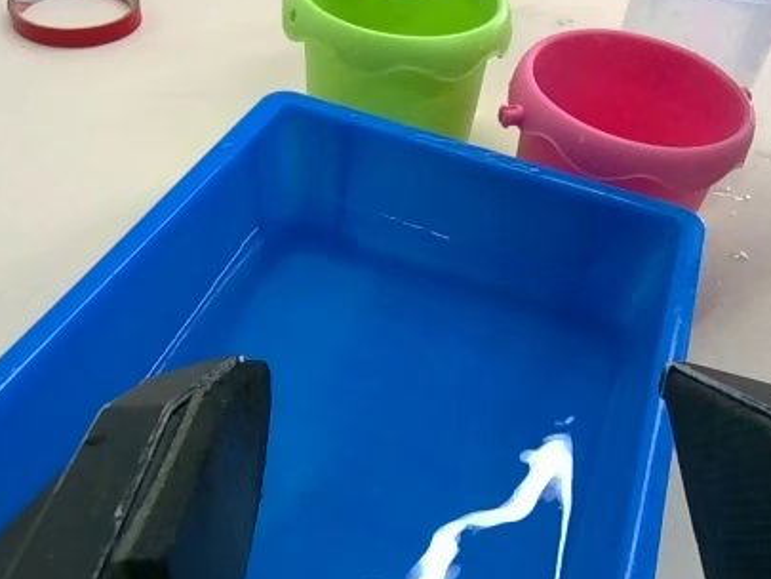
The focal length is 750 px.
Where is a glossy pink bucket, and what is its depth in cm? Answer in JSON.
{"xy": [625, 109], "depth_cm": 39.9}
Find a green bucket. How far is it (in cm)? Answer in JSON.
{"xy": [400, 58], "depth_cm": 33.2}
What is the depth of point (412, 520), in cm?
25.3
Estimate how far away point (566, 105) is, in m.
0.385
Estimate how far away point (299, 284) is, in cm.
32.6
